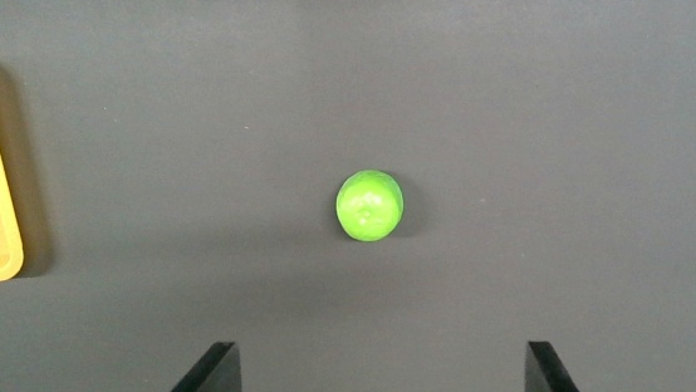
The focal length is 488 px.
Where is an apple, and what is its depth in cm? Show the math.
Position in the image: (370, 204)
Edge pixels: (368, 170), (368, 242)
Apparent size = 242 − 170 = 72 px
Physical size ≈ 8.0 cm
Distance from the camera = focal length × physical size / apparent size = 488 × 8.0 / 72 = 54.2 cm
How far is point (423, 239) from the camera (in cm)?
59.7
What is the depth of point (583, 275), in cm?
60.9
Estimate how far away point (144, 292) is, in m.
0.611
